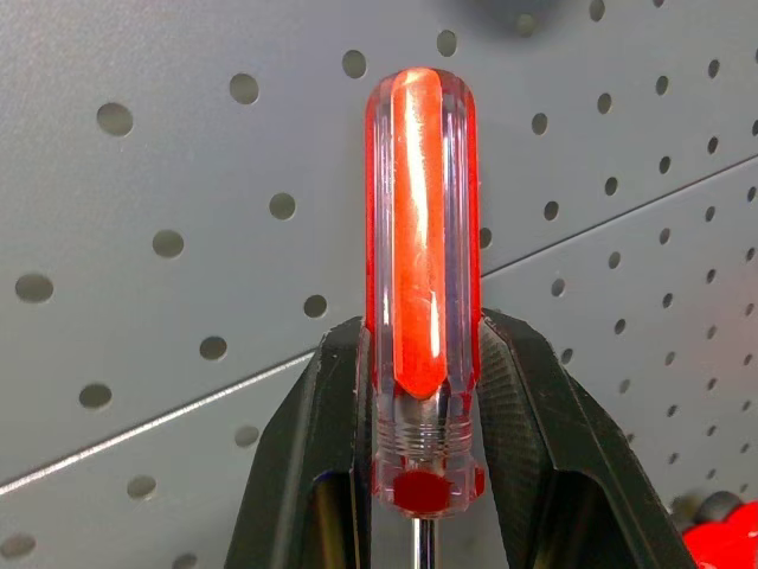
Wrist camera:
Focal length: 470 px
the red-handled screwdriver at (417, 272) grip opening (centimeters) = 2.4
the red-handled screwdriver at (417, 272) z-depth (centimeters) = 8.8
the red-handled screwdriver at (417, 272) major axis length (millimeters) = 87
